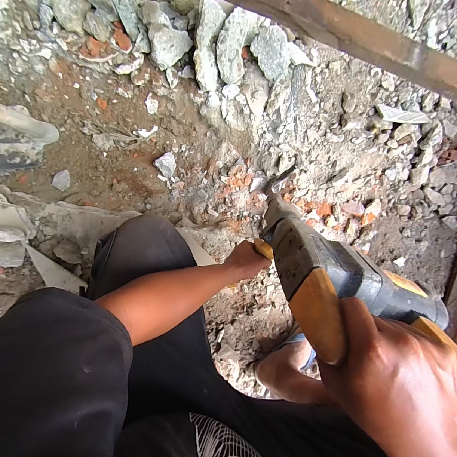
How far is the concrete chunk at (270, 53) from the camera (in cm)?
54.8
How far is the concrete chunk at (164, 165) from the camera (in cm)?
72.8
